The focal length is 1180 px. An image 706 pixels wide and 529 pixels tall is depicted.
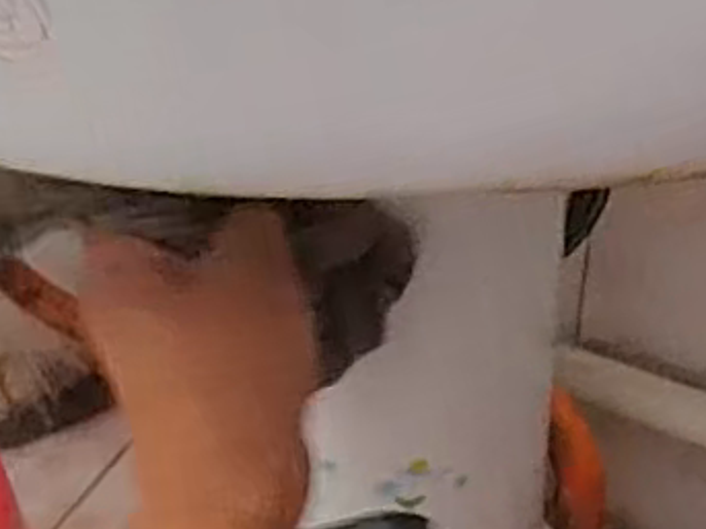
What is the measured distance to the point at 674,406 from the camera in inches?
26.93

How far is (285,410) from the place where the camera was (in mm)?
323

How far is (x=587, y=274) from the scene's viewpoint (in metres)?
0.701

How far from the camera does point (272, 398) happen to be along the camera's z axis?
321mm

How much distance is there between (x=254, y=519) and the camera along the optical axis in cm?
30.4

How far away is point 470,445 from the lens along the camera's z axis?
514mm

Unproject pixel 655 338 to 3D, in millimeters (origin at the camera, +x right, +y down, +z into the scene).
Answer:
(179, 44, 687)

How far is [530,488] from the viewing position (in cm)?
60.9

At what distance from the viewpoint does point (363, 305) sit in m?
0.384

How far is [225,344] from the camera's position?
32.4 centimetres
